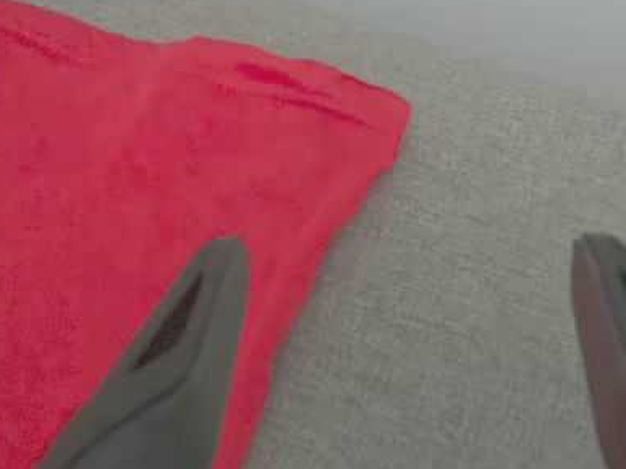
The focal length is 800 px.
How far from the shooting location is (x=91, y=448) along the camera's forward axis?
80mm

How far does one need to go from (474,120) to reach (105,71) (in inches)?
5.32

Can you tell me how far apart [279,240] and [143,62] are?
3.57 inches

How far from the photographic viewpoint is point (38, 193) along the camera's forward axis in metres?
0.264

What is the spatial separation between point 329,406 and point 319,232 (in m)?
0.056

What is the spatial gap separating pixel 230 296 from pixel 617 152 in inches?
8.78

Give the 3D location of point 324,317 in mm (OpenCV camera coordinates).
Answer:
(4, 24, 246)

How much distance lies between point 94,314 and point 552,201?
15.1 centimetres

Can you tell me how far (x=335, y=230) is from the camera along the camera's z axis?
0.856 ft

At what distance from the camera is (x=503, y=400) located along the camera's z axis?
0.771 ft

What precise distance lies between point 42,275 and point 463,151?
142 millimetres

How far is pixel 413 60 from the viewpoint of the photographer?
0.305m

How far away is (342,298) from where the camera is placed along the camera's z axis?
0.249m

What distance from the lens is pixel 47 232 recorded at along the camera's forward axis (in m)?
0.257

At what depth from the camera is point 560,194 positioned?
27.2 cm

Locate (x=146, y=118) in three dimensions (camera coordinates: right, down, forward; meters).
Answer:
(-0.057, -0.040, 0.281)

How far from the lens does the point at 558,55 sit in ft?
1.571

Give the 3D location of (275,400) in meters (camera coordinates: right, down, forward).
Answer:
(-0.010, 0.045, 0.233)
